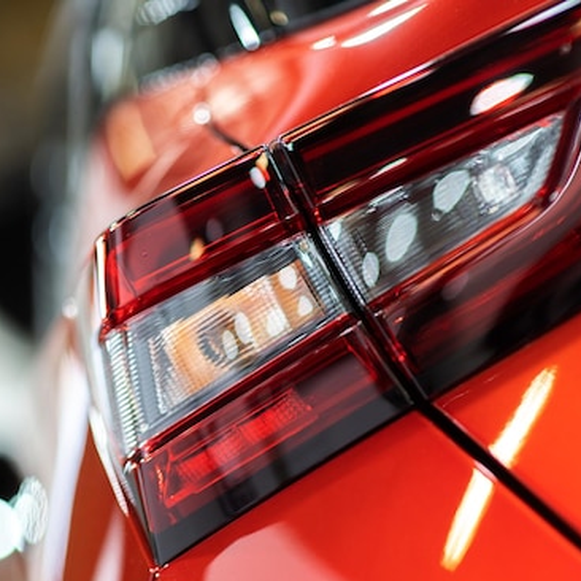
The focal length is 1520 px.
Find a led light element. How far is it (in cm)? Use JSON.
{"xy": [445, 208], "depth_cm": 77.0}
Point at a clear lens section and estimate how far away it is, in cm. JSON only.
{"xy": [213, 335], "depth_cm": 81.0}
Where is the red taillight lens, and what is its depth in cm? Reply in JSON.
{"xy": [224, 354], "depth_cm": 80.8}
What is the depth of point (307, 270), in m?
0.784
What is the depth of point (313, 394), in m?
0.791
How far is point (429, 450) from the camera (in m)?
0.760
